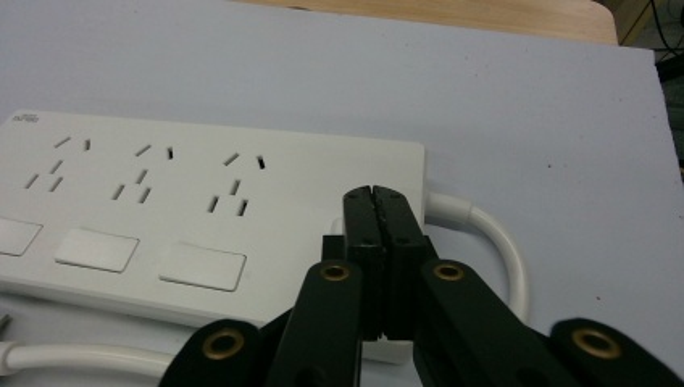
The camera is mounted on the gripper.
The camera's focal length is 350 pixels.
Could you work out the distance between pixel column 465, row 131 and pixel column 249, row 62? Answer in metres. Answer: 0.145
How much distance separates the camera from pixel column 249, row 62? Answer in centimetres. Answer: 23.2
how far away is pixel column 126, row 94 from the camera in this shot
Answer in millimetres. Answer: 221
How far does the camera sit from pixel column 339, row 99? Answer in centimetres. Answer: 20.6
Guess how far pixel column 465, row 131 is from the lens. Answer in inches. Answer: 7.3
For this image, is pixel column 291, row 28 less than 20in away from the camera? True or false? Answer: True.
